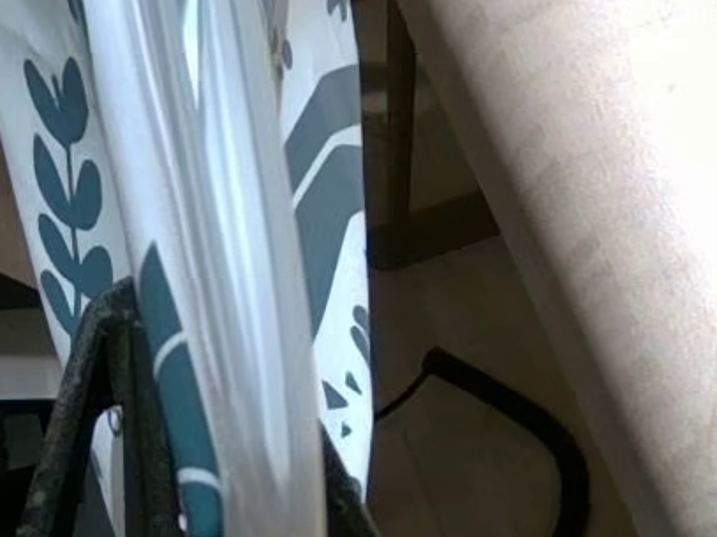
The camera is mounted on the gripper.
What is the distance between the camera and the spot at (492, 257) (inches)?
44.4in, roughly.
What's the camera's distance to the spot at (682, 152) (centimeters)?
Approximately 30.6cm.
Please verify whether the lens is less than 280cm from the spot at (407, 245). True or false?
True
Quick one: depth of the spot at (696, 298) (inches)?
That's 11.6in.
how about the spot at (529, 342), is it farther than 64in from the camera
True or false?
False
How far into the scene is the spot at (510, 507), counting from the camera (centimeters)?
103.4cm, roughly.
